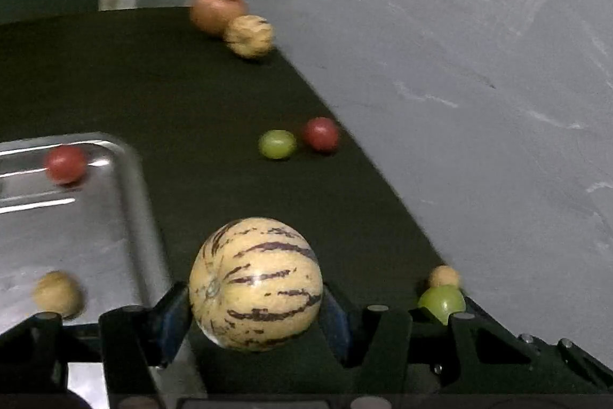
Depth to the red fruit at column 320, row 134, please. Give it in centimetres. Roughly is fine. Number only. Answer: 36
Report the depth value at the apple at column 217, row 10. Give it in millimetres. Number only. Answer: 421
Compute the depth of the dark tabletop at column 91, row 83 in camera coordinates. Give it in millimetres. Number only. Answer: 356
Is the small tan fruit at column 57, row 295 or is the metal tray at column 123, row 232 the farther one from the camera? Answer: metal tray
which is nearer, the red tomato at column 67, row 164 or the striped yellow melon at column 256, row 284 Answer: striped yellow melon
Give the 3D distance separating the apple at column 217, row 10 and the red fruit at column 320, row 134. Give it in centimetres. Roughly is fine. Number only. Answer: 20
